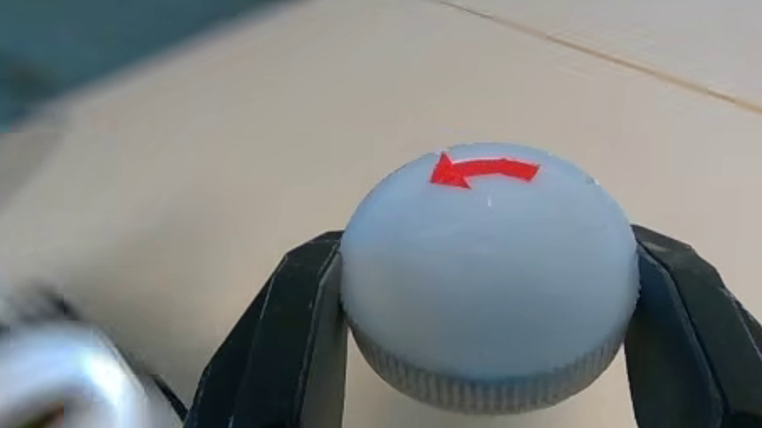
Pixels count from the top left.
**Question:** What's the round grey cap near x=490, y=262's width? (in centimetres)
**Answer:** 5.0 cm

